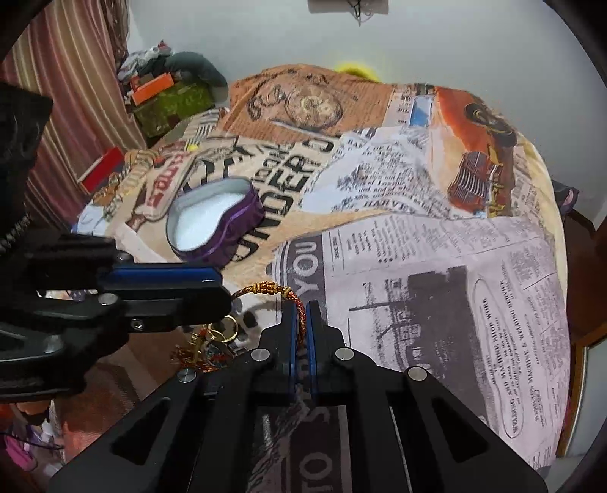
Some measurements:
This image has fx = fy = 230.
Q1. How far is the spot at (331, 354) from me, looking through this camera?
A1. 0.080 m

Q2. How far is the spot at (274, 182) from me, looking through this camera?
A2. 0.258 m

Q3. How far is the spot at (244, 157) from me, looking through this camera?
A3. 0.326 m

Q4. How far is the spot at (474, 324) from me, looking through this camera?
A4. 0.130 m

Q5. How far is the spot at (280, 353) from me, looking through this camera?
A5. 0.081 m

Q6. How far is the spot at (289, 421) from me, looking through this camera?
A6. 0.096 m

